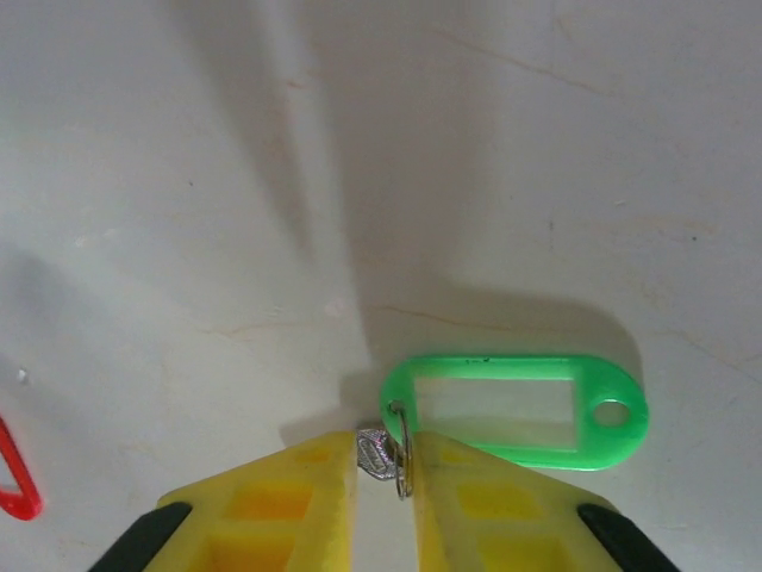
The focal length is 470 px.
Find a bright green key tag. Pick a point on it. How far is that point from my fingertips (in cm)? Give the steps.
Where the fingertips would meet: pixel (385, 453), depth: about 9.4 cm
Bright green key tag: pixel (551, 411), depth: about 8.7 cm
Forward = object depth - fingertip depth = 8.7 - 9.4 = -0.7 cm
Right of the fingertips: about 3.1 cm
Down from the fingertips: about -1.0 cm
Distance = sqrt(forward^2 + right^2 + down^2) = sqrt((-0.7)^2 + 3.1^2 + (-1.0)^2) = 3.3 cm
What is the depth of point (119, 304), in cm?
11.9
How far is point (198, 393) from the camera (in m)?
0.12
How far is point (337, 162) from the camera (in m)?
0.09
